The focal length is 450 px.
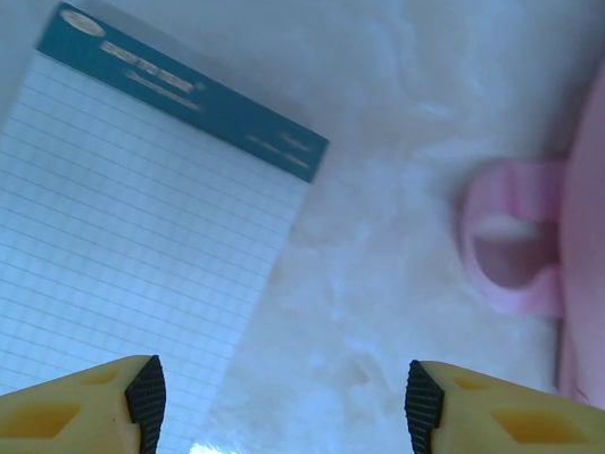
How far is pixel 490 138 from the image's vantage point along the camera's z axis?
0.184 m

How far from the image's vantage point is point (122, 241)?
14.8 centimetres

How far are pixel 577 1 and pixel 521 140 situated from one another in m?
0.063

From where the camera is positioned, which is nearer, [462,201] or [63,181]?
[63,181]

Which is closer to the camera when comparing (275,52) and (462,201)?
(275,52)

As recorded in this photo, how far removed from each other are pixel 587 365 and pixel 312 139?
0.144 m

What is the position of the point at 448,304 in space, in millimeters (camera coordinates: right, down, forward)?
(60, 32, 187)

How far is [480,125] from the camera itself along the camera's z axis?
0.596 feet

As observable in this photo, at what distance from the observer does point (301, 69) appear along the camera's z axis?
0.159 m

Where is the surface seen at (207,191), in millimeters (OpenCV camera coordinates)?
(-33, -12, 154)

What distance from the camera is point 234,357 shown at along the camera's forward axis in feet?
0.536

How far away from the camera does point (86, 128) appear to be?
141 mm

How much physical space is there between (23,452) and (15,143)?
109mm

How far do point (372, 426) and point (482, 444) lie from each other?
130 millimetres

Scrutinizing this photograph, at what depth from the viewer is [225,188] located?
0.510 feet

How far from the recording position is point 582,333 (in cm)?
18.3

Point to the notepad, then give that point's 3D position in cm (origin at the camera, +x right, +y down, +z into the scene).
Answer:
(109, 249), at (-6.5, 0.8, 14.7)

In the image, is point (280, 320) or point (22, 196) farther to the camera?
point (280, 320)
